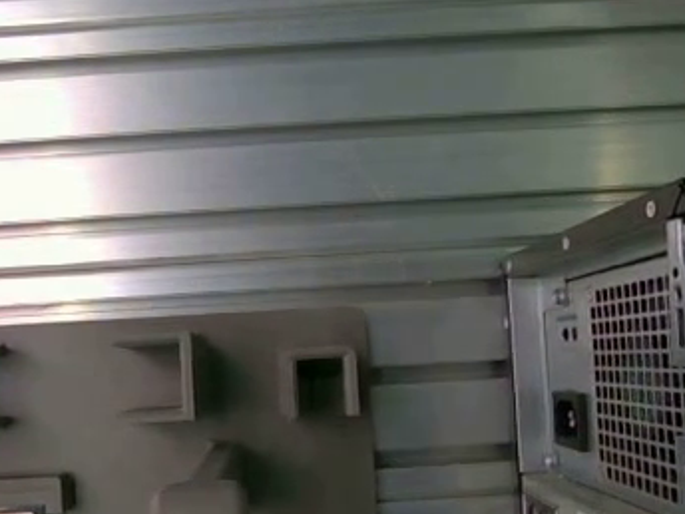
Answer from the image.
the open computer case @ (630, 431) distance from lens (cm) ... 29.2
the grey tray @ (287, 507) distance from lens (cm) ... 36.0
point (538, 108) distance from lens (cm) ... 40.2
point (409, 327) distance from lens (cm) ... 38.2
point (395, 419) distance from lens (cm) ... 37.5
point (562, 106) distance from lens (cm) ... 40.3
